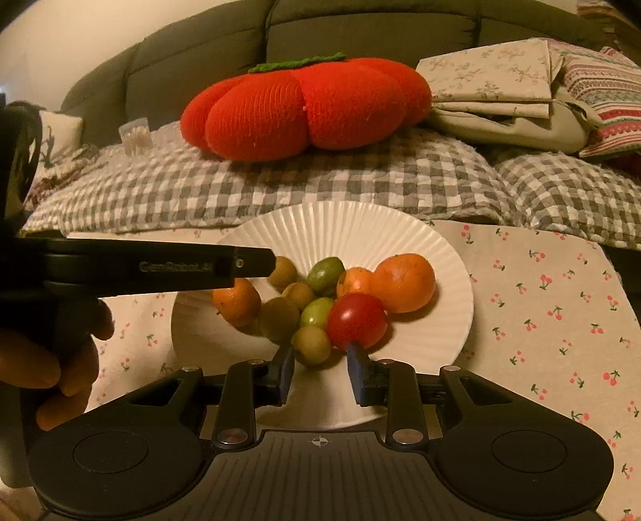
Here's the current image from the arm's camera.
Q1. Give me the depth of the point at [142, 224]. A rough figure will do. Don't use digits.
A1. thirty-six centimetres

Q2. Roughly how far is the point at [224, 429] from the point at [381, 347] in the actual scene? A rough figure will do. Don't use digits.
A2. fourteen centimetres

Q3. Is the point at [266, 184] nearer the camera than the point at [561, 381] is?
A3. no

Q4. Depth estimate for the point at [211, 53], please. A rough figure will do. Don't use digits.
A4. sixty-six centimetres

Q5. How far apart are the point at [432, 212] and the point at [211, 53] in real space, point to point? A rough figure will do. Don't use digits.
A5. eighty-five centimetres

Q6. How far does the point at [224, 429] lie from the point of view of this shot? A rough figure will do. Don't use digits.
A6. six centimetres

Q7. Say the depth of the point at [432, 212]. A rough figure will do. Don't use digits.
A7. twenty-seven centimetres

